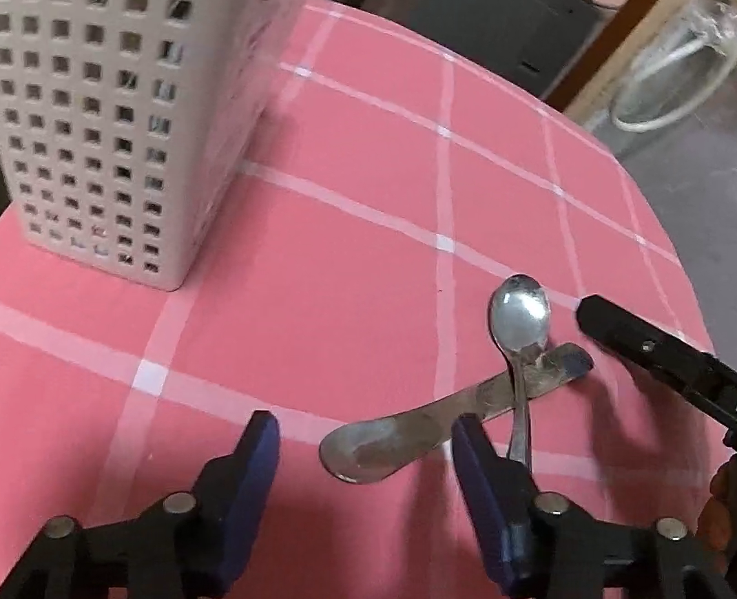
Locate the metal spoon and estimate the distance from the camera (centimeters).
(521, 317), 18.3cm
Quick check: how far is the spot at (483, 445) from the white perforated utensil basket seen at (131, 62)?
11.7cm.
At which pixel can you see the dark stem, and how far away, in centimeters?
Not visible.
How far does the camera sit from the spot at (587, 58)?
73.5cm.
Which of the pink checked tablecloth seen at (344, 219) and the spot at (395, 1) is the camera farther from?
The spot at (395, 1).
